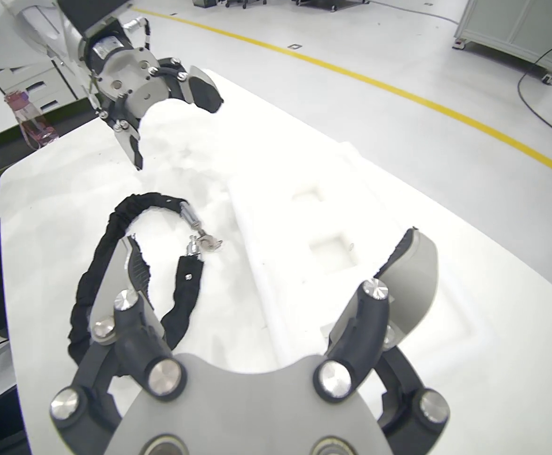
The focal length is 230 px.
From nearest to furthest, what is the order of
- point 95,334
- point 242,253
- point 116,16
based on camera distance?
point 95,334 → point 116,16 → point 242,253

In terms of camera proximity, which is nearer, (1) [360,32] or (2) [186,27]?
(1) [360,32]

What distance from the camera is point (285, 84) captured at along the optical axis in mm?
1793

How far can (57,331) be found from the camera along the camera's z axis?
0.864 ft

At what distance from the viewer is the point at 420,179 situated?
1.226m

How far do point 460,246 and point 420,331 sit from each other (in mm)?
156

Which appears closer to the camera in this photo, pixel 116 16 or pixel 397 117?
pixel 116 16

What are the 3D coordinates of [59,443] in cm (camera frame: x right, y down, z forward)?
(-23.6, 23.8, 20.1)

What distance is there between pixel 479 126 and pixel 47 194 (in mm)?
2220

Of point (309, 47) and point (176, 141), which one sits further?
point (309, 47)

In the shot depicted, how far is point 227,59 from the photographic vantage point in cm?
210.3

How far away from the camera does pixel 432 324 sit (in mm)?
227

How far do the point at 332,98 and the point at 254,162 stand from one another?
62.29 inches

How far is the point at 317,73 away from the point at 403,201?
2.004 meters

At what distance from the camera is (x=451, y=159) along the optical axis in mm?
1312

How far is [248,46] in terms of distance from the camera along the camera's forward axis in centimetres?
225.2

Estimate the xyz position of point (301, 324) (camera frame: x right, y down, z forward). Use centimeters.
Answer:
(2.5, 10.0, 23.1)

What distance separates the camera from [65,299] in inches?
11.25

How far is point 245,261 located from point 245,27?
11.097 feet

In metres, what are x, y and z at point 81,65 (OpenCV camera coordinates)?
(-0.244, -0.204, 0.245)

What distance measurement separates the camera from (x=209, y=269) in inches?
12.01

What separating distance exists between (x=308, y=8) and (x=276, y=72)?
2038mm

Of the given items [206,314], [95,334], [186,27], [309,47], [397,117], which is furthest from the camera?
[186,27]
